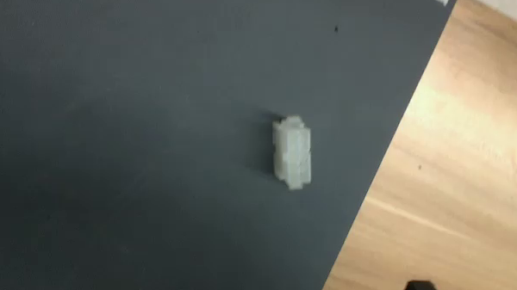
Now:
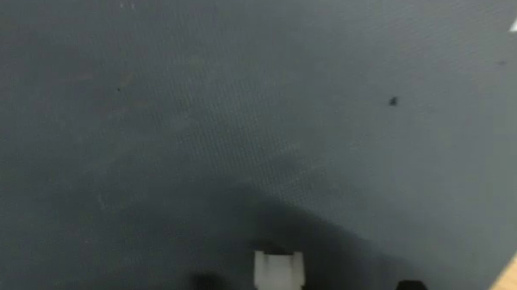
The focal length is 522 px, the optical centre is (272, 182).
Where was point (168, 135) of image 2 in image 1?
[224, 59]
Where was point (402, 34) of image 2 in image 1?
out of view
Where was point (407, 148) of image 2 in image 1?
[348, 58]
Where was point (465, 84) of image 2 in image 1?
[372, 22]
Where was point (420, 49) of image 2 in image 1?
[348, 5]
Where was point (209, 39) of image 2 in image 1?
[244, 4]
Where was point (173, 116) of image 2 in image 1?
[226, 48]
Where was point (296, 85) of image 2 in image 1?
[289, 27]
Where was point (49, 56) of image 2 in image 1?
[160, 18]
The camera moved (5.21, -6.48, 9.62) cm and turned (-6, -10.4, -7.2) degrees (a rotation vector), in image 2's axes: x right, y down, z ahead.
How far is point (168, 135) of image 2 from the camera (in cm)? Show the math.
Same point in image 1: (224, 59)
Lens distortion: small
Corrected for the turn = (224, 59) rotated by (6, 10.4, 7.2) degrees = (339, 0)
Disparity in x = 339 − 168 = 171 px
Pixels from centre = 339 − 272 = 67 px
Depth = (focal length × move right − pixels from centre × move ahead) / disparity = (522 × 5.21 − 67 × 9.62) / 171 = (2719.62 − 644.54) / 171 = 2075.08 / 171 = 12.1 cm
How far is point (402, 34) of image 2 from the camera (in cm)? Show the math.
Same point in image 1: out of view, so can't triangulate
Depth by eye ≈ 11.6 cm
